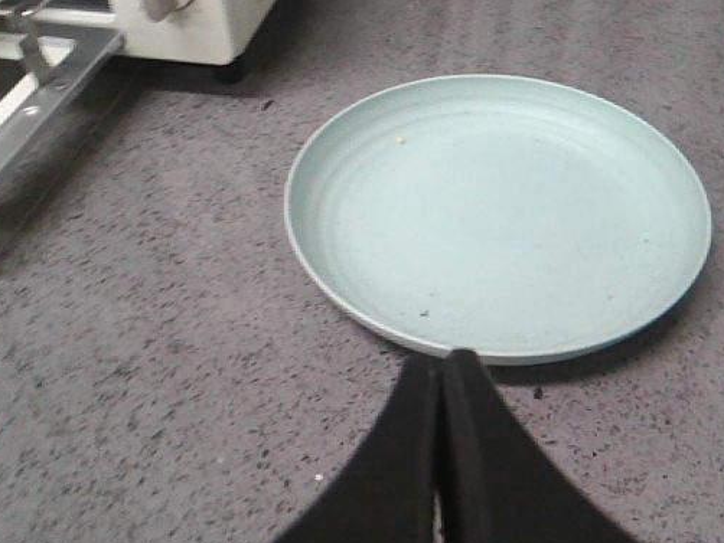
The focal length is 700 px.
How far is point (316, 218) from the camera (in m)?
0.344
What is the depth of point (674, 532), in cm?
24.5
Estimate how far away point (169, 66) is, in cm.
45.7
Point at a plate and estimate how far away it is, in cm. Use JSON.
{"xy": [506, 218], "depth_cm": 35.6}
